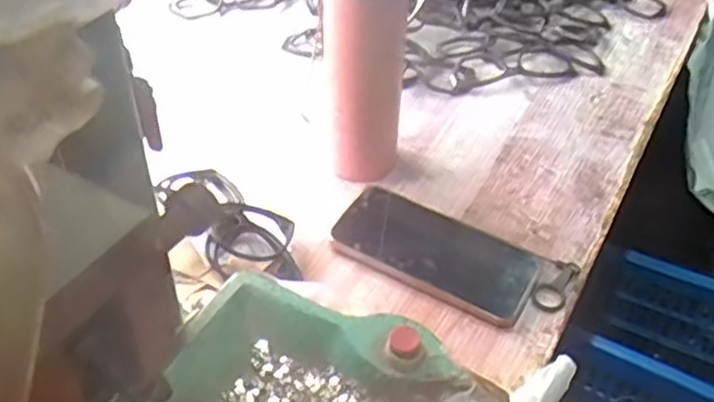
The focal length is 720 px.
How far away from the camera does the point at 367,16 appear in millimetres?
530

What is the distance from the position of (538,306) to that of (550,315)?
11 mm

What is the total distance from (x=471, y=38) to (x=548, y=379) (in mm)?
432

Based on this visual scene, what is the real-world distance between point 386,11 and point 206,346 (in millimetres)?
273

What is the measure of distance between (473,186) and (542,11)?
29.7cm

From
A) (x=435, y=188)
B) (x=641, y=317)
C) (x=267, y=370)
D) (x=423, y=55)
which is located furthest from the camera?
(x=641, y=317)

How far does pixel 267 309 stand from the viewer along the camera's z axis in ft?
1.47

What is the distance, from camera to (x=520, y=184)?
2.096 feet

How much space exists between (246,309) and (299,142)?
23.5 cm

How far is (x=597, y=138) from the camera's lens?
0.69m

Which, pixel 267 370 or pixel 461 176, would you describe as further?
pixel 461 176

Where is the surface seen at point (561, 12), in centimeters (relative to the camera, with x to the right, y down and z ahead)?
(23.8, -21.9, 83.2)

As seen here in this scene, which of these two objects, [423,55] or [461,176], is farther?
[423,55]

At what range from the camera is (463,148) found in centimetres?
67.7

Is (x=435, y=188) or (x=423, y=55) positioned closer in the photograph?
(x=435, y=188)

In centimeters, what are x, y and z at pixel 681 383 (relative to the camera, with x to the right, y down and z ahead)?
(40.2, 22.6, 88.8)

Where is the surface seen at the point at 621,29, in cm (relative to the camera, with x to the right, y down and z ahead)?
(30.7, -19.9, 83.4)

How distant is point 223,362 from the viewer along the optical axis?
1.395ft

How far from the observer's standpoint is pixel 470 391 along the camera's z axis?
1.329 ft

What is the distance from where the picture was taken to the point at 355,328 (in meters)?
0.43

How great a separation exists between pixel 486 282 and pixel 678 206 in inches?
28.21

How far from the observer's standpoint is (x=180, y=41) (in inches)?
32.71

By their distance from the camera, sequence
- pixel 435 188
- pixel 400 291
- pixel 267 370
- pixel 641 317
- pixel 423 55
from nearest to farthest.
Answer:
pixel 267 370
pixel 400 291
pixel 435 188
pixel 423 55
pixel 641 317
